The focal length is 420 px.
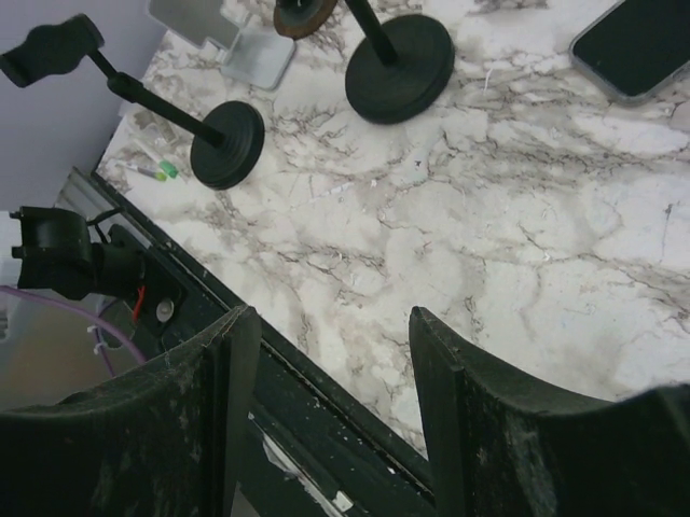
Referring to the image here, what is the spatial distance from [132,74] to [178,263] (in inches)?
15.42

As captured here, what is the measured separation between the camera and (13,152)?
0.640m

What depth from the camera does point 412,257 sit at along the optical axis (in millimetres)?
373

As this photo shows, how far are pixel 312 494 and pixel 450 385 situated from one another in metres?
0.343

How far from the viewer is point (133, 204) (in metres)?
0.603

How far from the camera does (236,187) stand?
0.502 meters

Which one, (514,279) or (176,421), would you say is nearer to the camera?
(176,421)

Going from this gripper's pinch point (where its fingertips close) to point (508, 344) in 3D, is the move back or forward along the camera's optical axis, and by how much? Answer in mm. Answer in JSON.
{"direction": "forward", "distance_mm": 170}

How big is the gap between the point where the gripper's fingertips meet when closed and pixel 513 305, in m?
0.219

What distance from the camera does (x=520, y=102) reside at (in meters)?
0.352

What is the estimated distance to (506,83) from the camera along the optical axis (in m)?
0.361

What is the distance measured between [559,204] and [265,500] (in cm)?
36.7

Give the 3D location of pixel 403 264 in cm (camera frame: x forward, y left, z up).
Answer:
(37.6, -4.9, -0.2)

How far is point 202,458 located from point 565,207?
312mm

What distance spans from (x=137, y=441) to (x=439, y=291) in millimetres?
310

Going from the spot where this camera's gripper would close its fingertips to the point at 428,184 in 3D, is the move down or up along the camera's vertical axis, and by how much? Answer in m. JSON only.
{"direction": "up", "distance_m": 0.088}

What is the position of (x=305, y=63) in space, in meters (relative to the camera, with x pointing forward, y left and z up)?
(0.488, 0.050, 0.231)

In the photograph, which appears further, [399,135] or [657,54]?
[399,135]

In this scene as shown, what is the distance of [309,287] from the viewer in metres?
0.421

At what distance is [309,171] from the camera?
451mm

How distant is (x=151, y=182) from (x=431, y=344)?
23.08 inches

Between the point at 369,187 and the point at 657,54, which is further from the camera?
the point at 369,187

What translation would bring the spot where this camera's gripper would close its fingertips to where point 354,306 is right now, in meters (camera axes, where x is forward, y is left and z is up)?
(0.243, -0.011, -0.022)

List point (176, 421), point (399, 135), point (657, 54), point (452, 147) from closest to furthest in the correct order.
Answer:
point (176, 421)
point (657, 54)
point (452, 147)
point (399, 135)

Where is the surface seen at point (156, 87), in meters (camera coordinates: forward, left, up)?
(0.636, 0.291, 0.264)

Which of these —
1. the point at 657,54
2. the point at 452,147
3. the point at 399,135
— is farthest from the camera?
the point at 399,135

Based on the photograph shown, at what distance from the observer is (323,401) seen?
390mm
